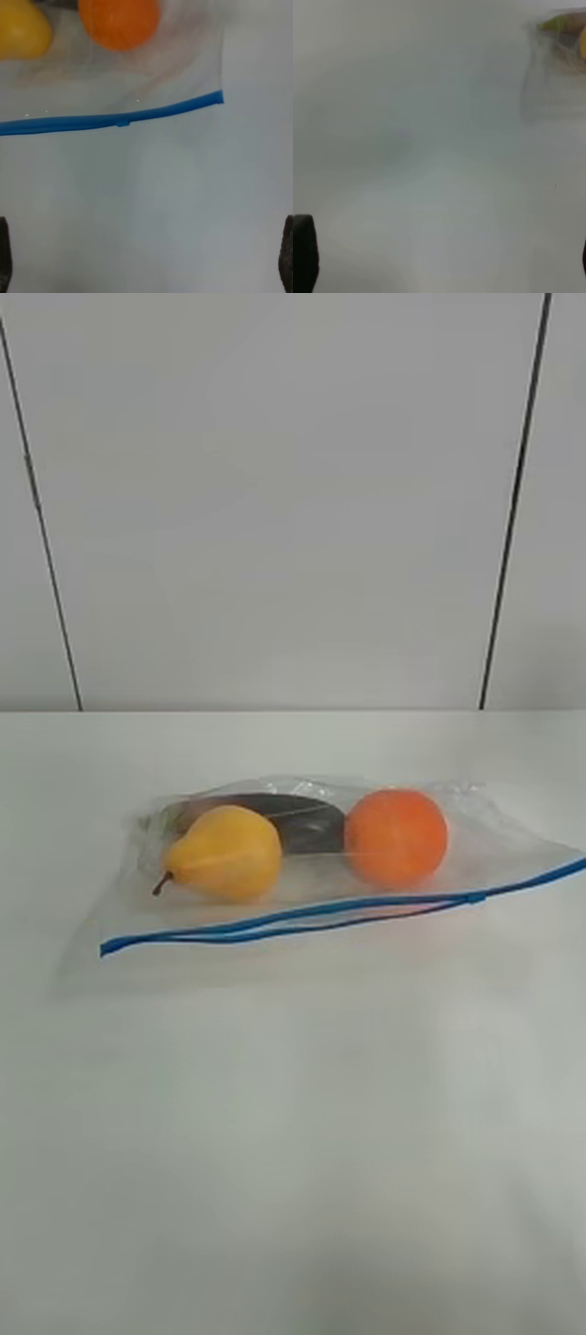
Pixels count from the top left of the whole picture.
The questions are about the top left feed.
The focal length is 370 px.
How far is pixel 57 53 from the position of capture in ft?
1.35

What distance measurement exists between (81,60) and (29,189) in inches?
6.28

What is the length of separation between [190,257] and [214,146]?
0.11 meters

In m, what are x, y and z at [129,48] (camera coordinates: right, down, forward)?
(-0.017, -0.096, 0.363)

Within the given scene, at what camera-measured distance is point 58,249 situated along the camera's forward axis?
1.379 ft

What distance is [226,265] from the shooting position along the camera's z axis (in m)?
0.36

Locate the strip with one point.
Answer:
[85, 121]

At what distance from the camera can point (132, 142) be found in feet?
1.28

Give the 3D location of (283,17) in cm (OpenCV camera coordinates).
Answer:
(12.4, -11.7, 34.6)

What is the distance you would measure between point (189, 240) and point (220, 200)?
50 mm

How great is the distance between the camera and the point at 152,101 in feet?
1.26

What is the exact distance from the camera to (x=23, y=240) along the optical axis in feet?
1.42

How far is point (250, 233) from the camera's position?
1.156ft

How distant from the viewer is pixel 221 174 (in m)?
0.36

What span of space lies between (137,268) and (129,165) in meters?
0.11
